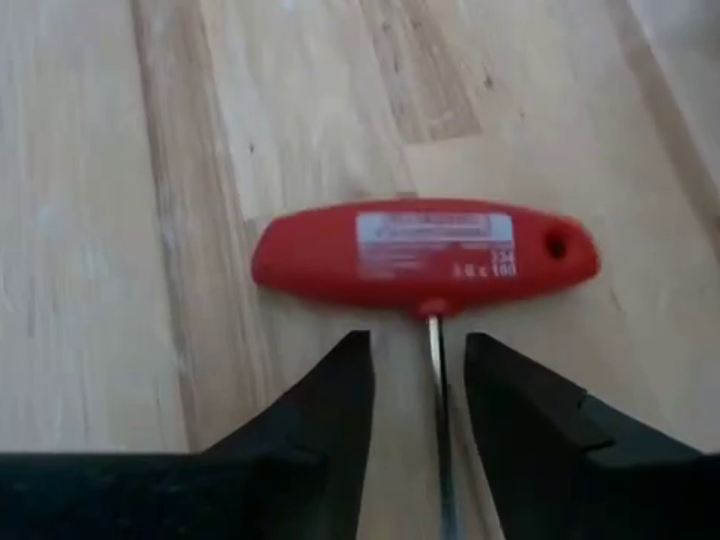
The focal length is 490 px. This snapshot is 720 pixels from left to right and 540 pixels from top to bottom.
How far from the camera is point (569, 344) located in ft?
0.323

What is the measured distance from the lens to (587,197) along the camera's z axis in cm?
10.8

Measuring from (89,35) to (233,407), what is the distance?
0.082 metres

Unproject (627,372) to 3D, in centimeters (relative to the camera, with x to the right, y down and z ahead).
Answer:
(5.6, 2.1, 9.9)

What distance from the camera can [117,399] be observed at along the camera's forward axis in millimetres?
84

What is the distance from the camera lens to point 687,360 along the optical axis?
0.101 meters

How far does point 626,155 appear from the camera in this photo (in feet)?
0.370

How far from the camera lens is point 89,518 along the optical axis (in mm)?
34

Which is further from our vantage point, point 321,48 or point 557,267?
point 321,48

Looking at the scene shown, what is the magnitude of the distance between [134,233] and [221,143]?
0.025m

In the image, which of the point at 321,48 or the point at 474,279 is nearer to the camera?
the point at 474,279

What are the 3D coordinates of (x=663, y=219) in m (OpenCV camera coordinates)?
(0.071, -0.012, 0.110)

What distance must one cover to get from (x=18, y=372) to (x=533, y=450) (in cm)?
8.5

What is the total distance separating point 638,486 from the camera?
0.154 feet

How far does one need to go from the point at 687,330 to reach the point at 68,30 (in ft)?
0.479

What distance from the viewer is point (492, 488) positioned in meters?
0.087

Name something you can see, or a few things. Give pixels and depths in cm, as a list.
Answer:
- thin steel shank [440, 374]: 9.2 cm
